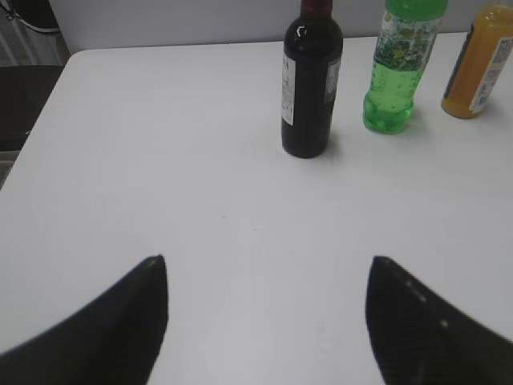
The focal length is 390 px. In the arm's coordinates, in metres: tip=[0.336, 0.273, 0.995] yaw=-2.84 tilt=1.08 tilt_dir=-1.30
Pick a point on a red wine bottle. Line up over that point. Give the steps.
Red wine bottle: at (311, 80)
Spot straight below the gripper: below the picture
Gap right in the picture ≈ 0.053 m
Gap up in the picture ≈ 0.277 m
Picture right, in the arm's axes = (cos(yaw), sin(yaw)) = (cos(-2.84), sin(-2.84)) = (-0.955, -0.297)
Picture up, in the arm's axes = (-sin(yaw), cos(yaw)) = (0.297, -0.955)
Move = gap right × picture right + gap up × picture up = 0.053 × (-0.955, -0.297) + 0.277 × (0.297, -0.955) = (0.032, -0.280) m
Goal = tip + move = (0.336, 0.273) + (0.032, -0.280) = (0.368, -0.007) m
Length of the move = √(0.032² + (-0.280)²) = 0.282 m
Lined up already (within 0.02 m)? 0.282 ≥ 0.02, so no
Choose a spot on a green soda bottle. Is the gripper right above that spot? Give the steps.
Green soda bottle: at (397, 68)
Spot straight below the gripper: below the picture
Gap right in the picture ≈ 0.153 m
Gap up in the picture ≈ 0.328 m
Picture right, in the arm's axes = (cos(yaw), sin(yaw)) = (cos(-2.84), sin(-2.84)) = (-0.955, -0.297)
Picture up, in the arm's axes = (-sin(yaw), cos(yaw)) = (0.297, -0.955)
Move = gap right × picture right + gap up × picture up = 0.153 × (-0.955, -0.297) + 0.328 × (0.297, -0.955) = (-0.049, -0.359) m
Goal = tip + move = (0.336, 0.273) + (-0.049, -0.359) = (0.287, -0.086) m
Length of the move = √((-0.049)² + (-0.359)²) = 0.362 m
Lined up (within 0.02 m)? 0.362 ≥ 0.02, so no
